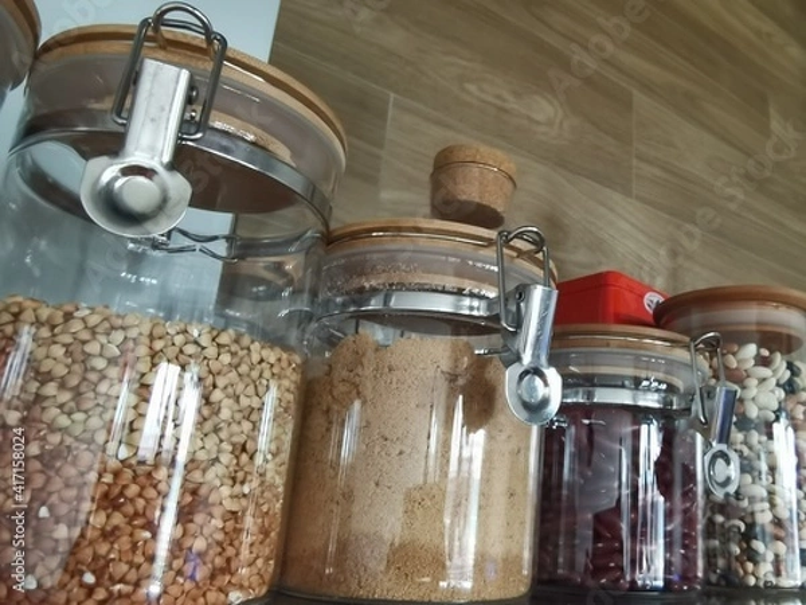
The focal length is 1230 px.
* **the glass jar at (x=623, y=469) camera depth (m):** 0.56
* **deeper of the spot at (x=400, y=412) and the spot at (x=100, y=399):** spot at (x=400, y=412)
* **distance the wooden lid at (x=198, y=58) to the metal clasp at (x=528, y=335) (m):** 0.16
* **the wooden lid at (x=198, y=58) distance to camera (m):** 0.44
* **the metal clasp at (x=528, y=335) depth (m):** 0.48
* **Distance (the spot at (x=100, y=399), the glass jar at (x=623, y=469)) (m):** 0.25
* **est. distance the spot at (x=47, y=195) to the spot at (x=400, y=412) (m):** 0.16
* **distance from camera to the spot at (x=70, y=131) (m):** 0.45
